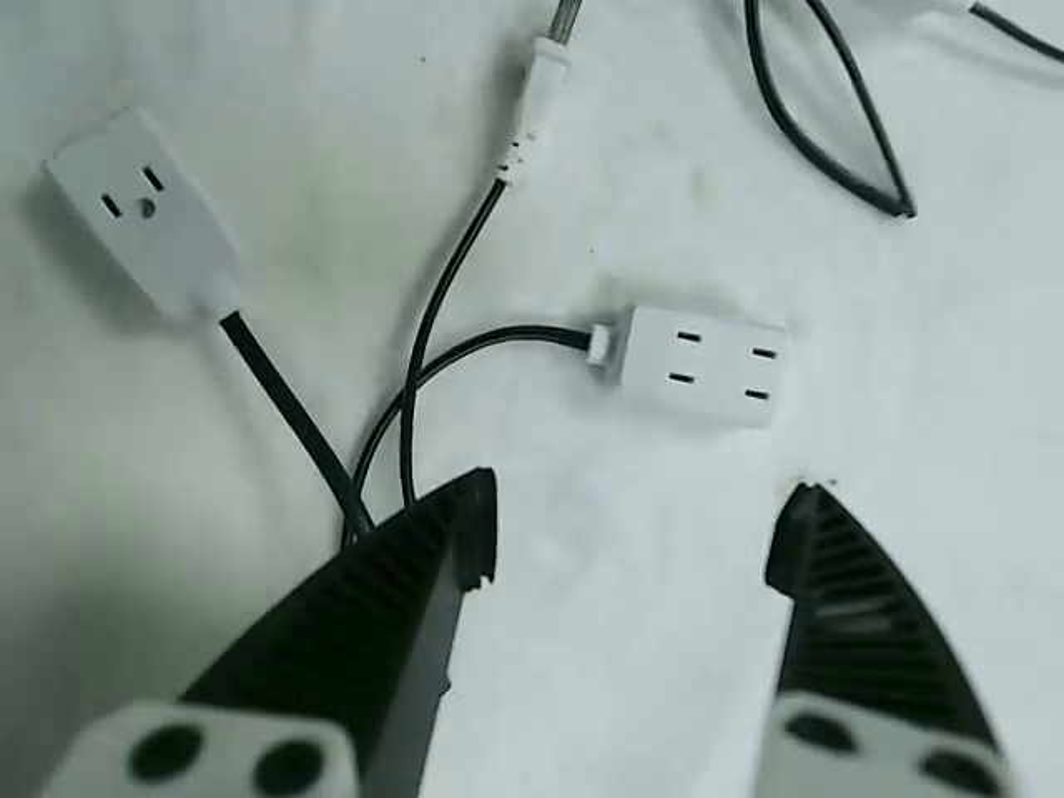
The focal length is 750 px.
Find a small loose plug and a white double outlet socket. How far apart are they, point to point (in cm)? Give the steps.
Small loose plug: pixel (542, 85), depth ≈ 20.4 cm
White double outlet socket: pixel (699, 366), depth ≈ 20.7 cm
Difference in the image plane ≈ 8.7 cm
Depth difference = 20.7 - 20.4 = 0.3 cm
Straight-line distance = √(difference in the image plane² + depth difference²) = √(8.7² + 0.3²) = 8.7 cm
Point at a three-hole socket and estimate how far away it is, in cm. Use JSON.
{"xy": [142, 210], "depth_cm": 19.4}
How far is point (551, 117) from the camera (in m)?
0.222
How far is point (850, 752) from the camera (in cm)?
7.2
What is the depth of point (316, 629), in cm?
9.3
